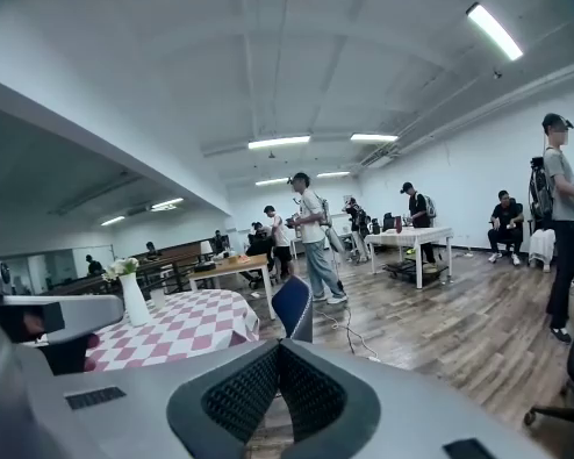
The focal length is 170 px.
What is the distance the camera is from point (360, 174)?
6.674 m

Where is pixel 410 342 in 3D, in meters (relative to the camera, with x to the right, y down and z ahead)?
(1.050, 0.905, 1.109)

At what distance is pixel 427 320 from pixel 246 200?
241.13 inches

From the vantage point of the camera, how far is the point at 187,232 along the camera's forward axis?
573.0 centimetres

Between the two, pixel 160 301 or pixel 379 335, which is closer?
pixel 160 301

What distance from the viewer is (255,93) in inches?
112.53

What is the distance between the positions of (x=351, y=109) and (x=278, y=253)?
3.758 metres

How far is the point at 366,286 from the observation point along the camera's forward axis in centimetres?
254.9

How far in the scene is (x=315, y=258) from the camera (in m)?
2.194

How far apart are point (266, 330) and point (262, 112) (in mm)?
4007

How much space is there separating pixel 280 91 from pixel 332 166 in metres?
3.949

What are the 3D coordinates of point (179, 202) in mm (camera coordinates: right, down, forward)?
(-3719, -1006, 5546)

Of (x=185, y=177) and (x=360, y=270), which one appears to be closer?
(x=185, y=177)

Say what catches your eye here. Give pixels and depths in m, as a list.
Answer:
- chair [293,307]: 0.739 m

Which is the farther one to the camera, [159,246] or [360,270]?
[159,246]

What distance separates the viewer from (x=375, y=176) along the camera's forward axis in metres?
6.001

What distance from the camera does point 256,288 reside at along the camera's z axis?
3455mm

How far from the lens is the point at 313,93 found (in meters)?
3.096
